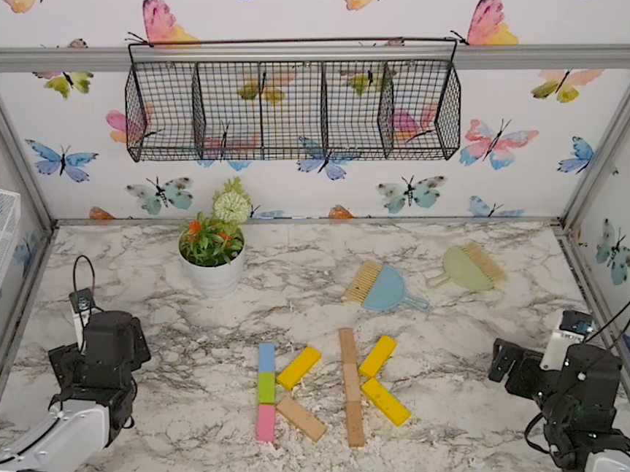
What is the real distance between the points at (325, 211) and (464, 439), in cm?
58.7
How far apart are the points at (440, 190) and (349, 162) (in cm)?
22.1
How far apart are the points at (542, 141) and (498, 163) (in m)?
0.09
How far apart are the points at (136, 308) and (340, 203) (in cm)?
50.5
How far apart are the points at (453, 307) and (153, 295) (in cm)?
59.7
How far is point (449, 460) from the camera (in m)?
0.89
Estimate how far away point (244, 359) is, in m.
1.01
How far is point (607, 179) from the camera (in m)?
1.15
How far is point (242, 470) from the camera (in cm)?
88.6
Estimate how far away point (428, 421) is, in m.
0.94
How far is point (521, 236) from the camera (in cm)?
121.6
